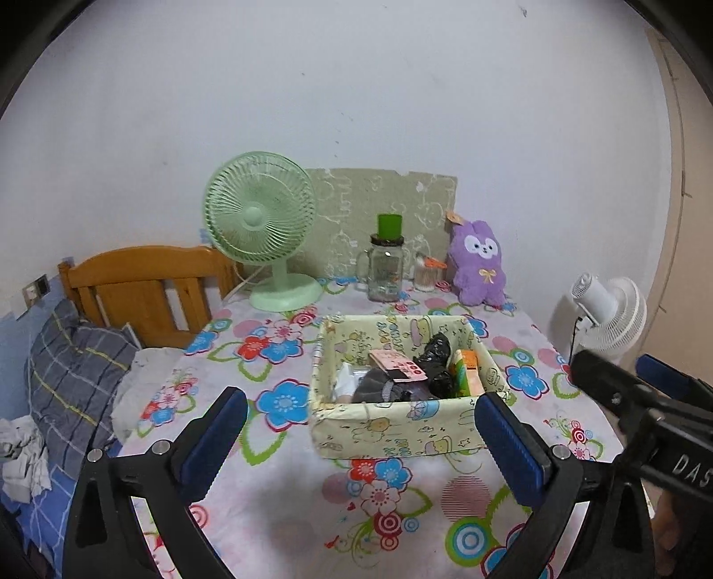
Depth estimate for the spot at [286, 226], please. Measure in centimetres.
Looks like 44.8 centimeters.
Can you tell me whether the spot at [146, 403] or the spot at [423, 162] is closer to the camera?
That would be the spot at [146, 403].
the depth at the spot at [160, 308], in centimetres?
About 72.6 centimeters from the camera.
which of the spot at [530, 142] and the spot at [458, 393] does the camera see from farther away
The spot at [530, 142], by depth.
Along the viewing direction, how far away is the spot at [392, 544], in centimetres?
Its depth is about 18.4 centimeters.
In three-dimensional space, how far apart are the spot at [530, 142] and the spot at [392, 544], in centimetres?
Roughly 87.5 centimeters in a straight line.
